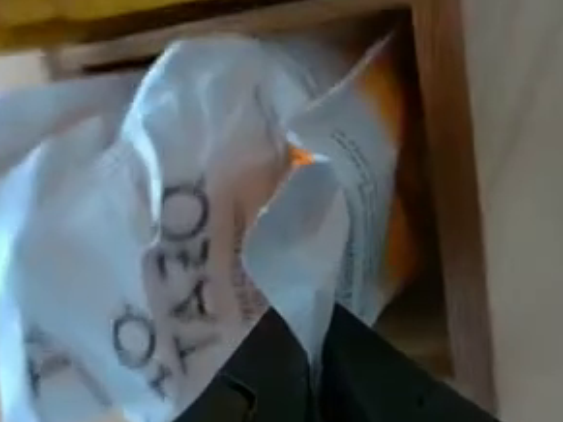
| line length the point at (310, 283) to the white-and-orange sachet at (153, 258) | 2.9 cm. |
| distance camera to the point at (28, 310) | 10.8 cm. |
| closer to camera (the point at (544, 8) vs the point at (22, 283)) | The point at (22, 283). |
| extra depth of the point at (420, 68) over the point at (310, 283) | 3.7 cm. |
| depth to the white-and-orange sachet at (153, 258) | 10.5 cm. |
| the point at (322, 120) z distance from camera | 10.6 cm. |
